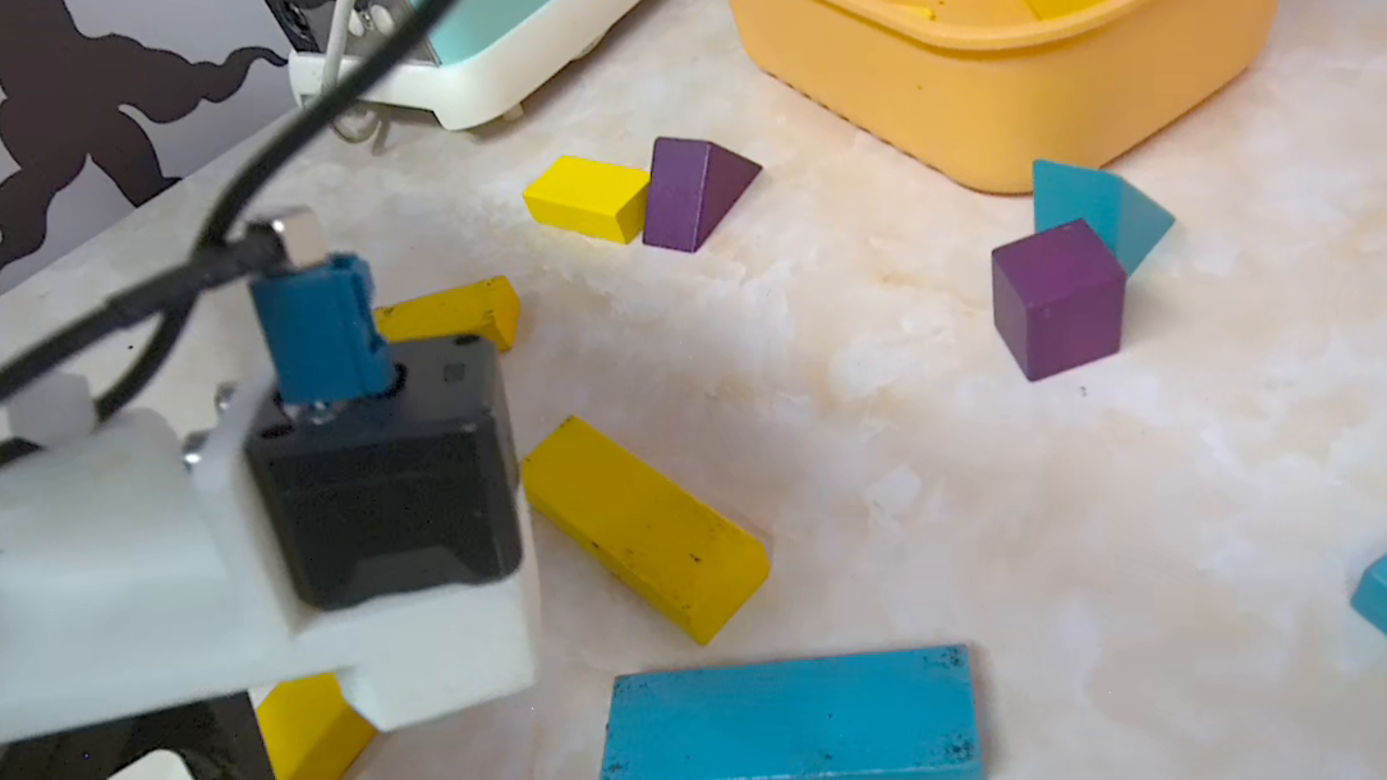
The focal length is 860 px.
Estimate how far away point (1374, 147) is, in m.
0.296
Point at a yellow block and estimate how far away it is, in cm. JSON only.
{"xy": [620, 510], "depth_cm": 26.1}
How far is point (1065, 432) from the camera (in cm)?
25.6
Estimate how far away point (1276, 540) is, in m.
0.220
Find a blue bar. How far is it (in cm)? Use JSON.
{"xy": [816, 729], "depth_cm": 20.3}
